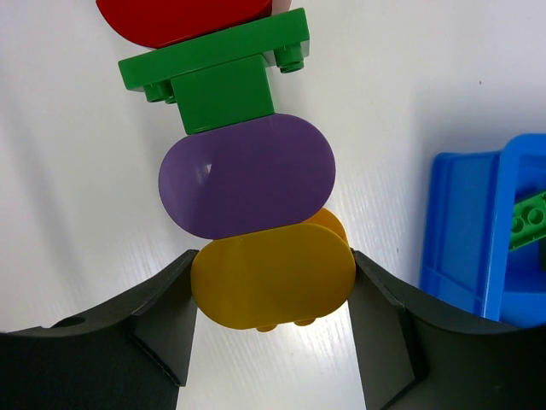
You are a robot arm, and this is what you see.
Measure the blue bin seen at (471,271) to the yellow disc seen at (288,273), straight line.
Just about 5.1 inches.
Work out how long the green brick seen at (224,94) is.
Roughly 1.2 inches at its longest.
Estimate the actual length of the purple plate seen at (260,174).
Around 2.4 inches long.
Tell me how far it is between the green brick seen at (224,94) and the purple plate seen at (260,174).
They're about 1.1 inches apart.
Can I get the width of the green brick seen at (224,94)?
That'd be about 0.7 inches.
